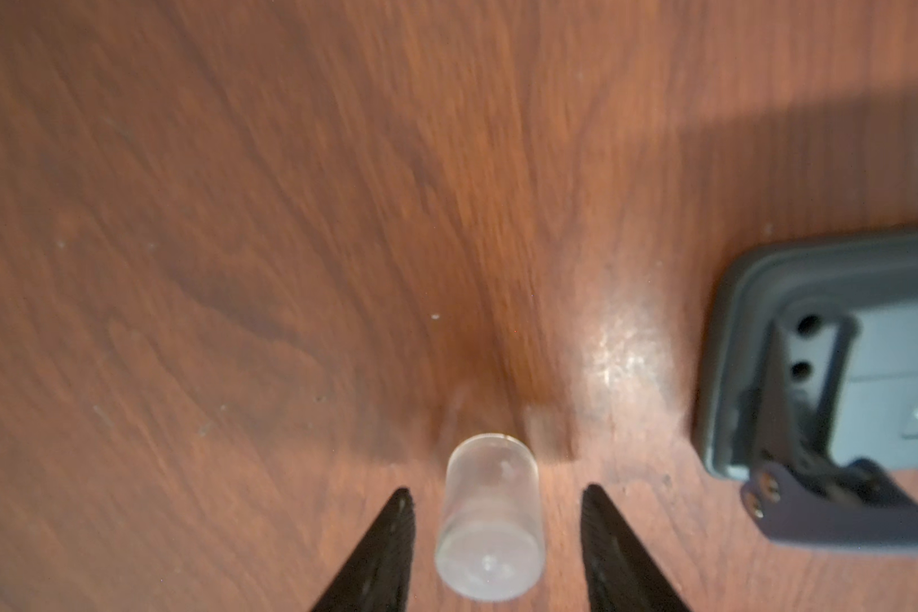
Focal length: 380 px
If this photo were printed on thin paper and viewed from the front, which side would the grey-blue hole punch be on, right or left? Format: JSON
=> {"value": "right"}
Answer true or false: the grey-blue hole punch is to the right of the translucent cap seen at (490, 520). Format: JSON
=> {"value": "true"}
Treating the picture as a map oriented with north at the top, which is further south: the translucent cap seen at (490, 520) or the grey-blue hole punch? Format: JSON
=> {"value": "the translucent cap"}
